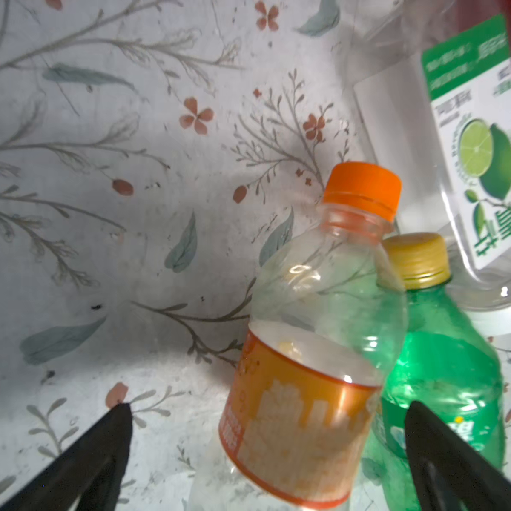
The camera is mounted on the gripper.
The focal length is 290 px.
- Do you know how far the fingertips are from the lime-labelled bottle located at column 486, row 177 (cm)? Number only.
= 13.8
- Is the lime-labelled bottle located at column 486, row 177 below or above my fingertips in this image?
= above
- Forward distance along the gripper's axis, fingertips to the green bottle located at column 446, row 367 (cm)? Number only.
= 2.6
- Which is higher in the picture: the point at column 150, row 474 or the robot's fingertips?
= the robot's fingertips
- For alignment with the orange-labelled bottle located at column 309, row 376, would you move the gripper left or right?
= right
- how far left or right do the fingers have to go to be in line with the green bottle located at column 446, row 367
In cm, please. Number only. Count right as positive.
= +7.6
